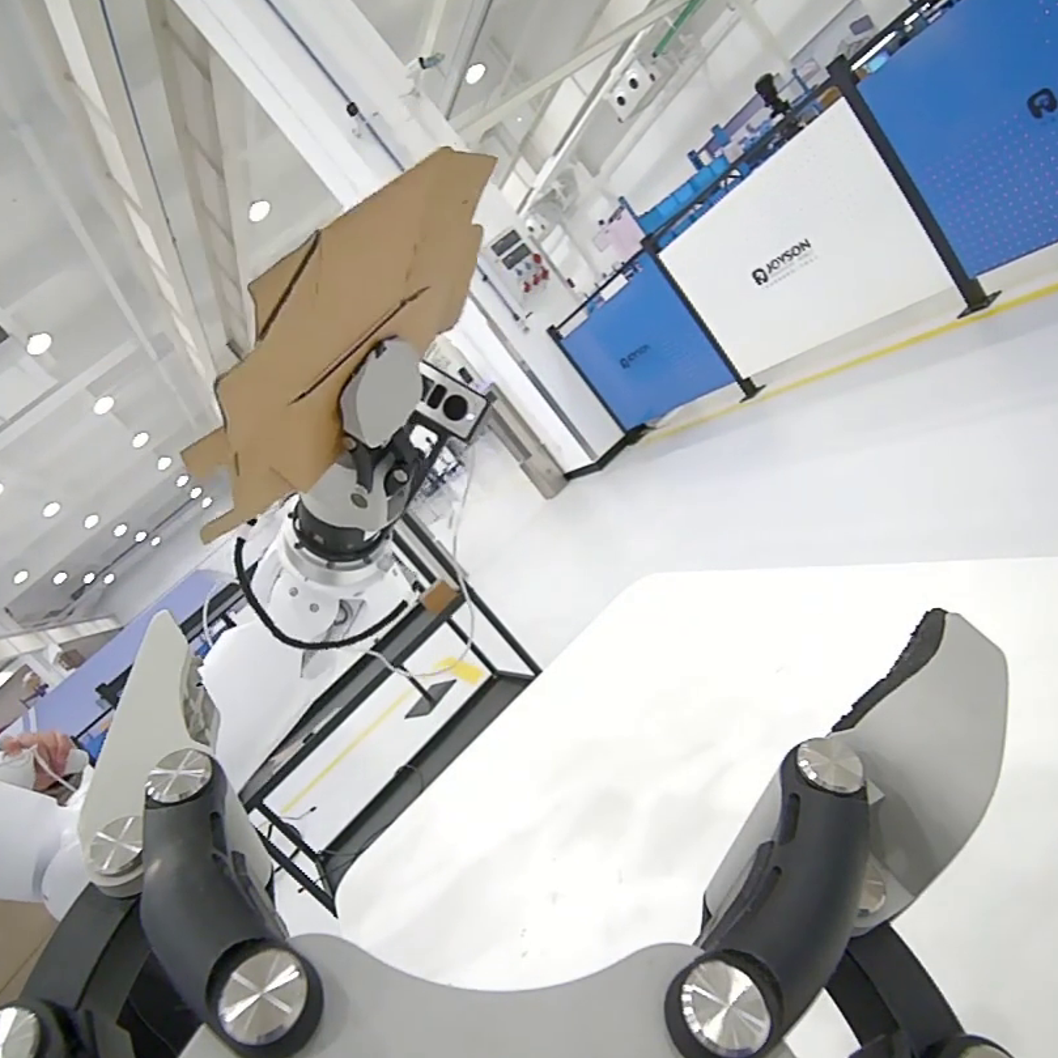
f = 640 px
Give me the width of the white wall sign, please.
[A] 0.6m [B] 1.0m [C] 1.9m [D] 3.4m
B
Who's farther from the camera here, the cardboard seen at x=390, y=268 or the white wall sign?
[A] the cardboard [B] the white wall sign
B
